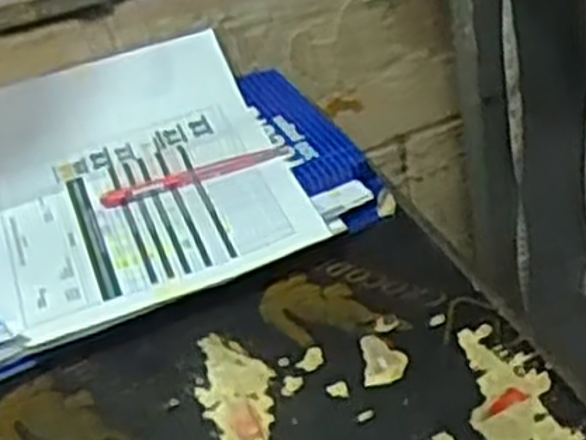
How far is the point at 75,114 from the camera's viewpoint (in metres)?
0.81

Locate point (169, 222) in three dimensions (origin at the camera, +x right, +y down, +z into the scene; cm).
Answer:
(-8.6, 0.2, 72.9)

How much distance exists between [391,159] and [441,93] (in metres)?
0.08

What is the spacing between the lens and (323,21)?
0.88 metres

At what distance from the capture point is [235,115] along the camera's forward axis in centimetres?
81.2

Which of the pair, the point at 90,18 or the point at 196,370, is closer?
the point at 196,370

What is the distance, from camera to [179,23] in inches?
32.73

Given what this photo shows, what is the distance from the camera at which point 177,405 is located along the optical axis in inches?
23.73

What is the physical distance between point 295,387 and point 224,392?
0.04 meters

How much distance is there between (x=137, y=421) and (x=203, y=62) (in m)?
0.35

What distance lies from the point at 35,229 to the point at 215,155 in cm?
14.0

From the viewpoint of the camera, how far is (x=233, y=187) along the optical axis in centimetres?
74.1

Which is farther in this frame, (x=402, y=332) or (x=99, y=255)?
(x=99, y=255)

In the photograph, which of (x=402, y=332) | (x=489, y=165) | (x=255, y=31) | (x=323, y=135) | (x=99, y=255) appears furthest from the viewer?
(x=489, y=165)

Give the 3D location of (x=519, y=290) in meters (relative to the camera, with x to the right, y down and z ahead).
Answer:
(0.234, 0.074, 1.010)

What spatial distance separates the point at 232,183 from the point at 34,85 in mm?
182

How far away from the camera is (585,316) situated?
1080mm

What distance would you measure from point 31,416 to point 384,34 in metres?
0.47

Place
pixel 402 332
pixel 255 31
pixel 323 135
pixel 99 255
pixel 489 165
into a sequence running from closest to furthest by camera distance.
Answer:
1. pixel 402 332
2. pixel 99 255
3. pixel 323 135
4. pixel 255 31
5. pixel 489 165

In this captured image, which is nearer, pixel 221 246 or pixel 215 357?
pixel 215 357

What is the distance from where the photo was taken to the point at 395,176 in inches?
39.12

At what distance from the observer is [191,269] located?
68.0 centimetres

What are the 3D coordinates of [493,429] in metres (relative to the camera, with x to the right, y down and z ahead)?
(0.109, 0.114, 0.531)
